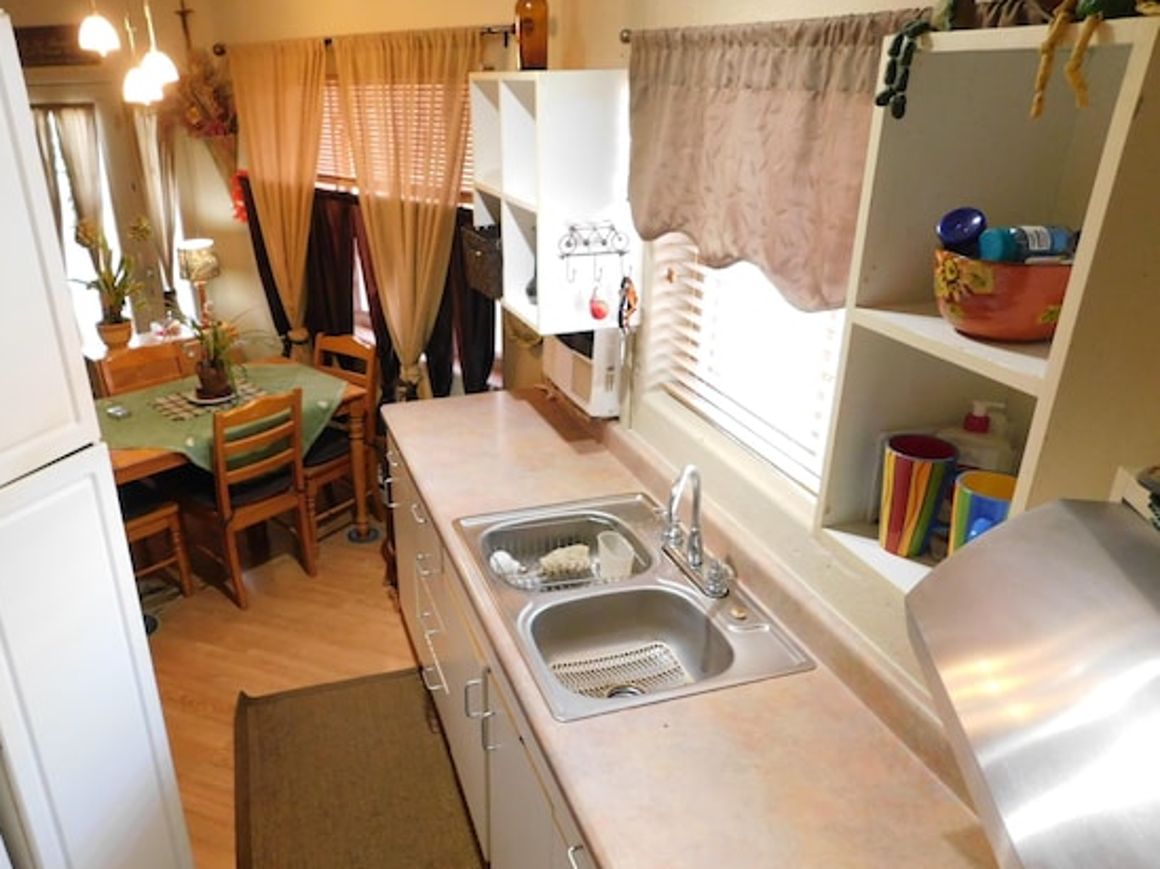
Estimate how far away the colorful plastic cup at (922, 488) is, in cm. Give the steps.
Edges: (921, 433), (911, 558)
Actual size ≈ 18.7 cm
Apparent size = √((921 - 911)² + (558 - 433)²) = 125 px
Focal length ≈ 830 px
Distance = focal length × actual size / apparent size = 830 × 18.7 / 125 = 124.2 cm
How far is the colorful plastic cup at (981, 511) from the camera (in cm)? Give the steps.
Edges: (962, 471), (962, 546)
Actual size ≈ 10.6 cm
Apparent size = 546 - 471 = 75 px
Distance = focal length × actual size / apparent size = 830 × 10.6 / 75 = 117.3 cm
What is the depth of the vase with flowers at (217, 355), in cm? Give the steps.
Edges: (215, 319), (214, 401)
Actual size ≈ 34.3 cm
Apparent size = √((215 - 214)² + (401 - 319)²) = 82 px
Distance = focal length × actual size / apparent size = 830 × 34.3 / 82 = 347.2 cm
